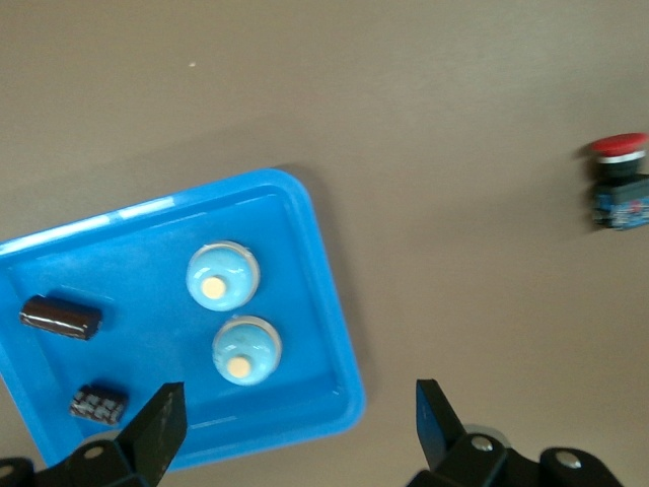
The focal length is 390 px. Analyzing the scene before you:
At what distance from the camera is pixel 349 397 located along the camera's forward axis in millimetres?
377

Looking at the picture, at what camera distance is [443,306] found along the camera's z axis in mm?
386

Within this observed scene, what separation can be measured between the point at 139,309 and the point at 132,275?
0.118 feet

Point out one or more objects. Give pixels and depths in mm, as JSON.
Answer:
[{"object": "red push button", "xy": [618, 183], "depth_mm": 332}, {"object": "blue tray", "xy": [132, 263], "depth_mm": 377}]

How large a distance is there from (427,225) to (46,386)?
1.341 ft

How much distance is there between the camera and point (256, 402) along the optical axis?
408 mm

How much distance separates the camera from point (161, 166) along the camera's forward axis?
359 millimetres

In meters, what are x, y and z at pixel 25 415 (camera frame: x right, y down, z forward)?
(-0.289, 0.164, 0.374)

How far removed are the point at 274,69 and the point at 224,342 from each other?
9.77 inches

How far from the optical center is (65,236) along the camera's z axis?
0.342m

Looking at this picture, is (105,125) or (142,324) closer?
(105,125)

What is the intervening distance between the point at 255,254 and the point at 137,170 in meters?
0.132

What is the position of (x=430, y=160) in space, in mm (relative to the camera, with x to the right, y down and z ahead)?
(94, -76, 354)

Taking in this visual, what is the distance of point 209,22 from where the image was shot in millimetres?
331

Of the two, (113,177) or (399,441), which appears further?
(399,441)

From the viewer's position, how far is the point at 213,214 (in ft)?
1.200

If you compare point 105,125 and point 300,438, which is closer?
point 105,125

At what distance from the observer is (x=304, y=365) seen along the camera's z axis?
1.312ft
